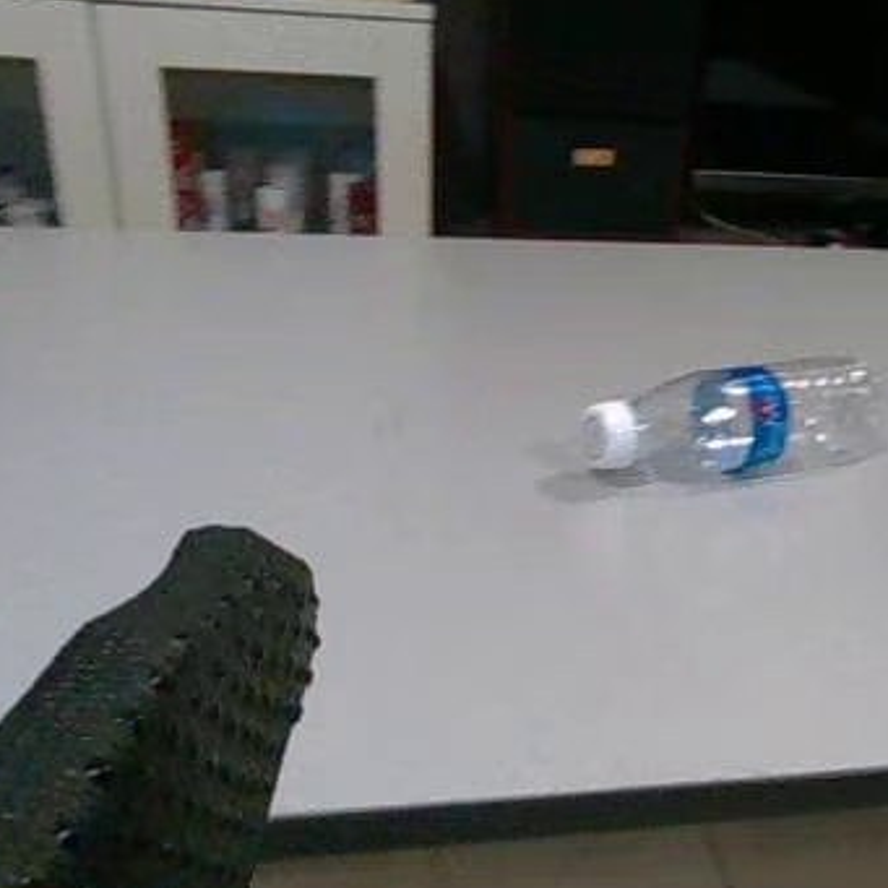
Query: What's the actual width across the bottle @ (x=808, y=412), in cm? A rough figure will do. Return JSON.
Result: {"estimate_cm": 5}
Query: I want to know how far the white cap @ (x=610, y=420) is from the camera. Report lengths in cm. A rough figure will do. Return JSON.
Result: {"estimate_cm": 45}
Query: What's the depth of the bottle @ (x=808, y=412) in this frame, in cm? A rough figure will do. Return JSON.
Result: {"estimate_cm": 48}
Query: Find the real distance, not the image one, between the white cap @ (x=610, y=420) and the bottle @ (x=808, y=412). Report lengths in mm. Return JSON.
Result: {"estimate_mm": 97}
